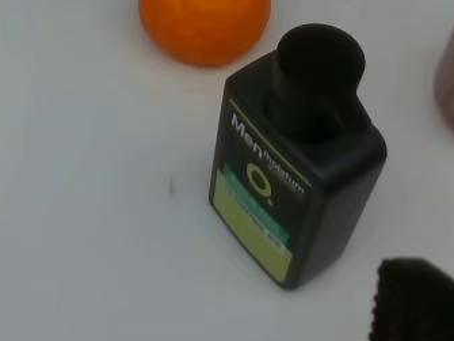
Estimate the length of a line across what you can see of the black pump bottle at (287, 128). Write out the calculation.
Real span ≈ 8.2 cm
Opposite edges: (242, 69), (357, 220)
Span in pixels = √((357 - 242)² + (220 - 69)²) = 190 px
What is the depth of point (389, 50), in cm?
47.6
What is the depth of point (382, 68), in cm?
46.8
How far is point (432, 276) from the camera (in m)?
0.11
